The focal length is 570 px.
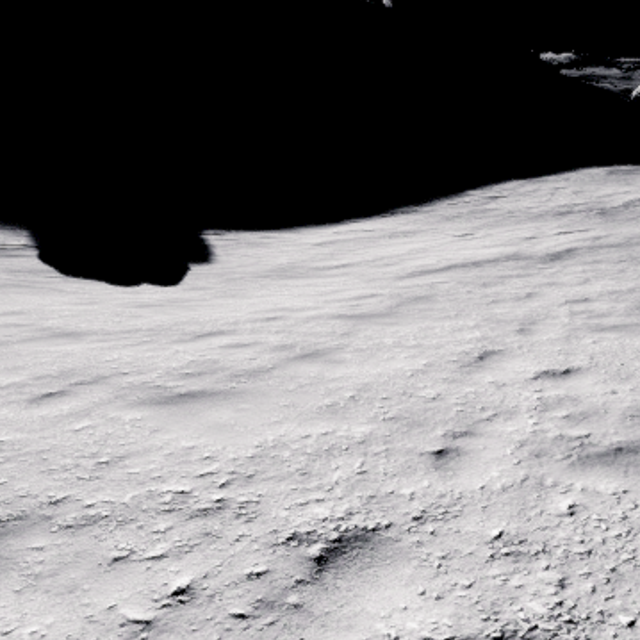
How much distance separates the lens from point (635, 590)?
2592mm

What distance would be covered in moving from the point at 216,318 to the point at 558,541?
25.8ft

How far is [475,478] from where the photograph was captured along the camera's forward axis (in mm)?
3882

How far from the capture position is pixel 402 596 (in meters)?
2.79

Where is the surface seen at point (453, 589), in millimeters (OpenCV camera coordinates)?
(693, 1391, 2793)

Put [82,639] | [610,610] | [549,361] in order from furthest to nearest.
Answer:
[549,361]
[82,639]
[610,610]

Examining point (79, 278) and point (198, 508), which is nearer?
point (198, 508)

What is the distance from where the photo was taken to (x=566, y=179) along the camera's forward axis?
30320mm

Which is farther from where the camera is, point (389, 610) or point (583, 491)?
point (583, 491)

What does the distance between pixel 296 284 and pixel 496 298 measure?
17.1 ft

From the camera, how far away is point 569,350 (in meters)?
6.69

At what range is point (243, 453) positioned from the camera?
461 cm

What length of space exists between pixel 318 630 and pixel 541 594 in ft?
3.67

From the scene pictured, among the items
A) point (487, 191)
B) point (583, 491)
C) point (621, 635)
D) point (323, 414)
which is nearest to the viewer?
point (621, 635)

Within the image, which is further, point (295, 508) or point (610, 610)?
point (295, 508)

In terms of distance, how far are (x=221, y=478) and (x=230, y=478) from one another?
0.21ft

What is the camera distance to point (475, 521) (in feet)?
11.1

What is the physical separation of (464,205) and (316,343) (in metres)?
19.9

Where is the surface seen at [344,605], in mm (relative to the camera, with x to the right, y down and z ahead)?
(133, 1422, 2779)

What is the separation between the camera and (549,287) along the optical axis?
10823mm

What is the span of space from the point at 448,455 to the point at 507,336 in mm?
3783

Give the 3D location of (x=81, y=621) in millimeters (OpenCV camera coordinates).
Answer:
(-1105, 1435, 2856)

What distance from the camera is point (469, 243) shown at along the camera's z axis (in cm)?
1770
